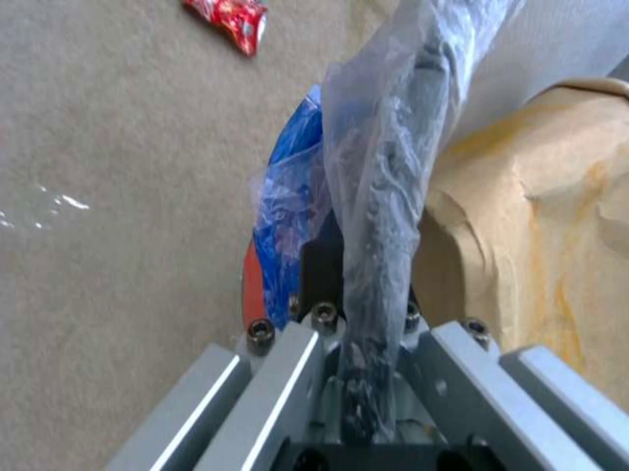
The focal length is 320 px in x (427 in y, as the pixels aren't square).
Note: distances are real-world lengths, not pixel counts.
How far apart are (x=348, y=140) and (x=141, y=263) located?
1.100ft

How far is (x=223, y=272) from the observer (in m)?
0.415

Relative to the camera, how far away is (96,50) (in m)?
0.389

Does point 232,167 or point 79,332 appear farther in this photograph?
point 232,167

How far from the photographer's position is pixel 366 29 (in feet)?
2.465

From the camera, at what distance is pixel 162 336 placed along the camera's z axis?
0.357 m

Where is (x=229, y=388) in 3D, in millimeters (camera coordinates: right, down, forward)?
(-20, 27, 76)

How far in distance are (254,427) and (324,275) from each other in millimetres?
59

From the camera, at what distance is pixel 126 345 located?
0.335 m

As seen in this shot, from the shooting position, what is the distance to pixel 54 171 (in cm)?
33.5

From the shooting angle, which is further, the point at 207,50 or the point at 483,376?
the point at 207,50

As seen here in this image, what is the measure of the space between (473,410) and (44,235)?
39.5cm

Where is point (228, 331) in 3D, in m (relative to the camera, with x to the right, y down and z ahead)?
(-0.107, 0.092, 0.400)

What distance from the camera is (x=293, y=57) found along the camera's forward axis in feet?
1.919

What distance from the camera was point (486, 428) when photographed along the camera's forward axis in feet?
0.213

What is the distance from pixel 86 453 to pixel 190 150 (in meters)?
0.277

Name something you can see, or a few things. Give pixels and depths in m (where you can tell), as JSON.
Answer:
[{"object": "blue band", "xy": [294, 177]}, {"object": "bag liner", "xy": [381, 163], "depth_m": 0.087}]

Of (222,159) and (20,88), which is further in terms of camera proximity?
(222,159)
